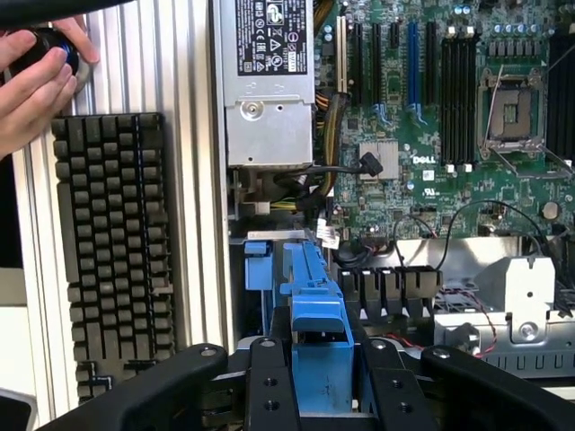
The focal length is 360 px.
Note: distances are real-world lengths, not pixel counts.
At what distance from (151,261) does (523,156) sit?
452mm

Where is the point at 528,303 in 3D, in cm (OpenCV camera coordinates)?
(23.9, 8.3, 34.6)

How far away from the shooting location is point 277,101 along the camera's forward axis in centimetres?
25.8

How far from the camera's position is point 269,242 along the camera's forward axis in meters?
0.287

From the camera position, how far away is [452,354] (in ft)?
0.329

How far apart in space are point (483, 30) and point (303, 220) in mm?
302

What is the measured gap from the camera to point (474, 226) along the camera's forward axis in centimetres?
42.1

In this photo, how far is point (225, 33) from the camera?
253 mm

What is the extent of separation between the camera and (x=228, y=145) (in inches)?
10.31

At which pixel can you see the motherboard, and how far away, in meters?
(449, 134), 0.409 meters

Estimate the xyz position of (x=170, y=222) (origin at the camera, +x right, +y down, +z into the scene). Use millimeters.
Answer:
(-139, 3, 419)

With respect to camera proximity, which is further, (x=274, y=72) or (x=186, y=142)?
(x=186, y=142)

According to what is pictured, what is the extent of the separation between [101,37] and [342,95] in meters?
0.301

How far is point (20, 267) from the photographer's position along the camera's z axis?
1.650ft

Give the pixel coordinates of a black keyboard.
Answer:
[108, 269]

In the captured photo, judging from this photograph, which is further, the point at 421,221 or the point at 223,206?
the point at 421,221

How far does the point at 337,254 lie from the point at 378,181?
9.8 centimetres

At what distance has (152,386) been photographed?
8.4cm

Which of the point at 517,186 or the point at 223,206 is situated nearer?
the point at 223,206
